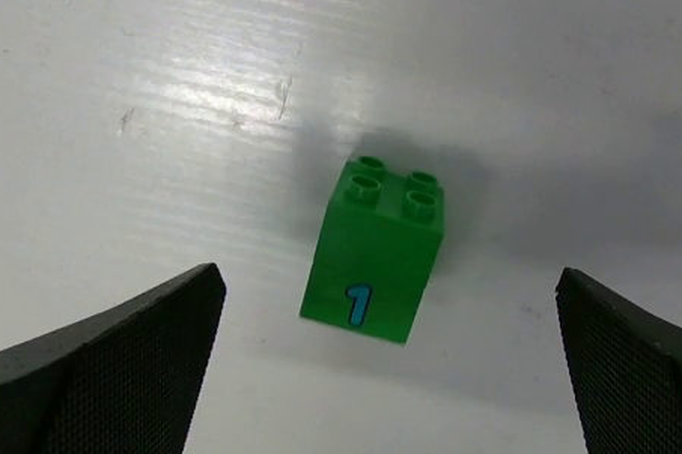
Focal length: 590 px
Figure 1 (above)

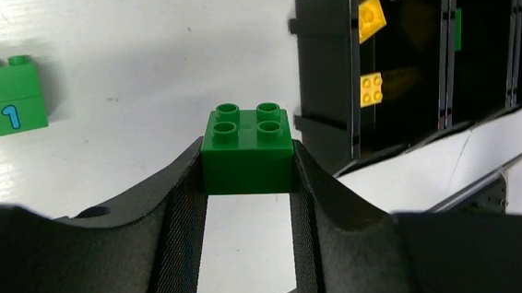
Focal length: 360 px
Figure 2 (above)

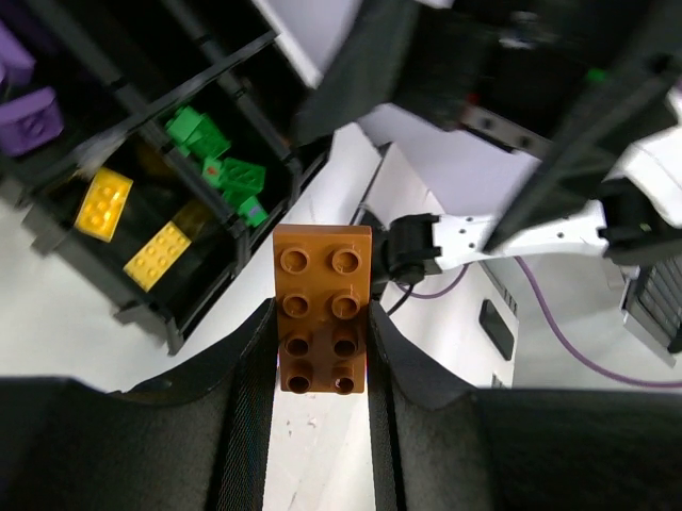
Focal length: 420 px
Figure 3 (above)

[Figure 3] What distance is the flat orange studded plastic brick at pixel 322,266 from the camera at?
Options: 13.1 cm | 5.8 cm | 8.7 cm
13.1 cm
